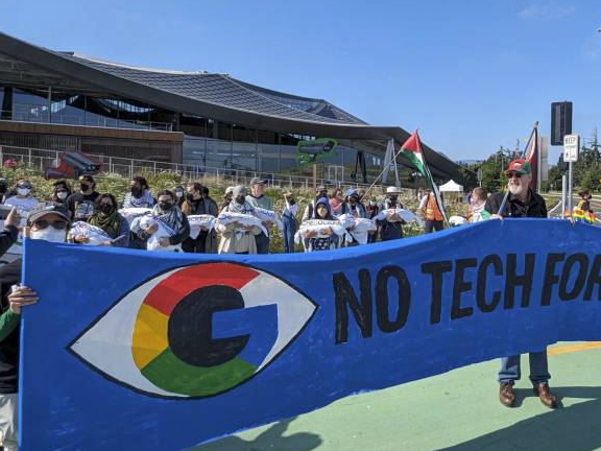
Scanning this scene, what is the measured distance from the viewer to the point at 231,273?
3109 millimetres

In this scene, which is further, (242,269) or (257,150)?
(257,150)

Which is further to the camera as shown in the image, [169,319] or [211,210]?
[211,210]

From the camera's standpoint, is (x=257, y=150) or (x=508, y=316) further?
(x=257, y=150)

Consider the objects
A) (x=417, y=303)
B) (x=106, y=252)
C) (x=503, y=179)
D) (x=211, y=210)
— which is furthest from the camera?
(x=503, y=179)

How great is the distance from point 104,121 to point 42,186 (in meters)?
18.0

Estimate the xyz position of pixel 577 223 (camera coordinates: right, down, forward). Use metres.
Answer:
(2.18, -0.01, 4.17)

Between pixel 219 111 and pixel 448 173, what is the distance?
30.0 m

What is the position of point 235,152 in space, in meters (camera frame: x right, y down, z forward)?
(-4.94, -5.66, 44.62)

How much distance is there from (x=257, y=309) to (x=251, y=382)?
41cm

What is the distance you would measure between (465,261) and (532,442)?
1.35 meters

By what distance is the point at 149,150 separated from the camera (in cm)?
3906

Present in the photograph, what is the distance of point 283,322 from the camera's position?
3240 mm

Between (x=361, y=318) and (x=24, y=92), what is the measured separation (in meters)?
43.9

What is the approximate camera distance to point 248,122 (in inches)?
1734

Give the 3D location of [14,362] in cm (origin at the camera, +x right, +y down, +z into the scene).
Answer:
(-140, 68, 298)

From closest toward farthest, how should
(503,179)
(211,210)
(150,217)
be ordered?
1. (150,217)
2. (211,210)
3. (503,179)

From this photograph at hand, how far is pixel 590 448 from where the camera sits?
11.9 feet

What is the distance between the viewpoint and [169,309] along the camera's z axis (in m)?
2.99

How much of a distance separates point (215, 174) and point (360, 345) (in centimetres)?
3451

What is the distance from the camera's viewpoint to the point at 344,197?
13574mm

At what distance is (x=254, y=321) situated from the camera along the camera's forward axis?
3.16m

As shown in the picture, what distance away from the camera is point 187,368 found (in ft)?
9.90
